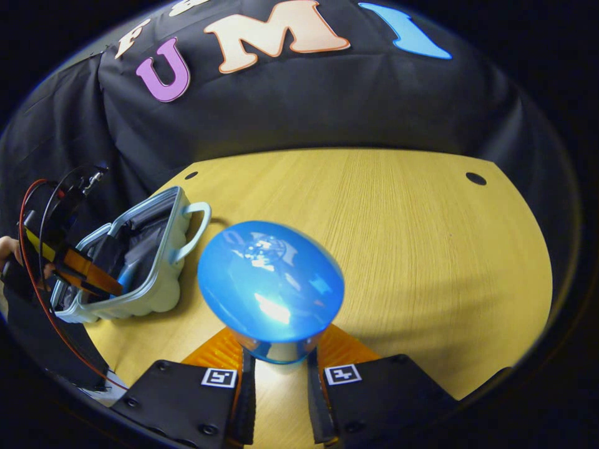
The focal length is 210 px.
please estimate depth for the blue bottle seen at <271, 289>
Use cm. 5.6 cm
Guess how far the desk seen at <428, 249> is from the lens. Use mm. 238 mm
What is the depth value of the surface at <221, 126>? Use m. 0.567 m
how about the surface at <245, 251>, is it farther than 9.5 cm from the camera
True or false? false
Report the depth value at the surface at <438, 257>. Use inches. 8.7 in
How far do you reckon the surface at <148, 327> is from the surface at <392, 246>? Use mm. 399 mm
